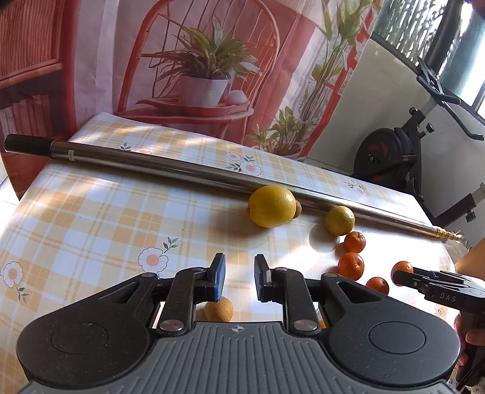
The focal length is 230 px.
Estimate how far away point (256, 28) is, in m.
0.448
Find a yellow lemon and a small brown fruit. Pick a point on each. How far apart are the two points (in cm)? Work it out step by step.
Yellow lemon: pixel (272, 205), depth ≈ 26.6 cm
Small brown fruit: pixel (219, 311), depth ≈ 18.2 cm
Difference in the image plane ≈ 10.7 cm
Depth difference = 26.6 - 18.2 = 8.4 cm
Distance = sqrt(difference in the image plane^2 + depth difference^2) = sqrt(10.7^2 + 8.4^2) = 13.6 cm
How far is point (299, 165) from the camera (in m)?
0.451
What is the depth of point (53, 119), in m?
0.328
